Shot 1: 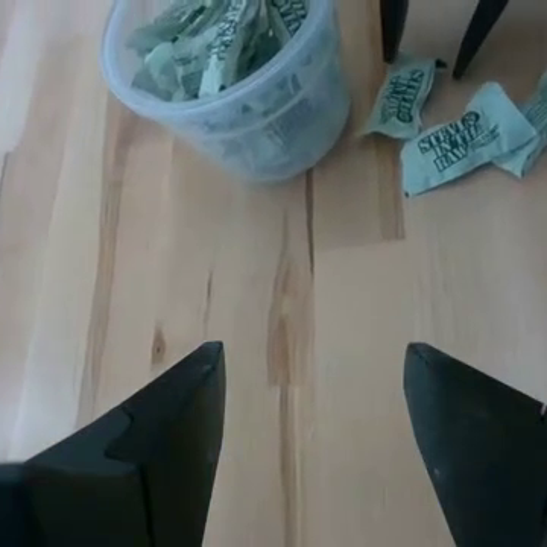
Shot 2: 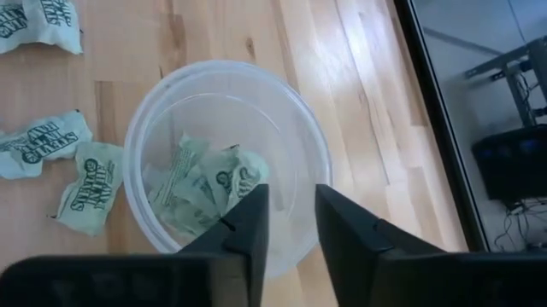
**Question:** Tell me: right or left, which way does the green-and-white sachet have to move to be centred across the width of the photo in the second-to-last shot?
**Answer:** left

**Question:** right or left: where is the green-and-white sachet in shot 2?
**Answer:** left

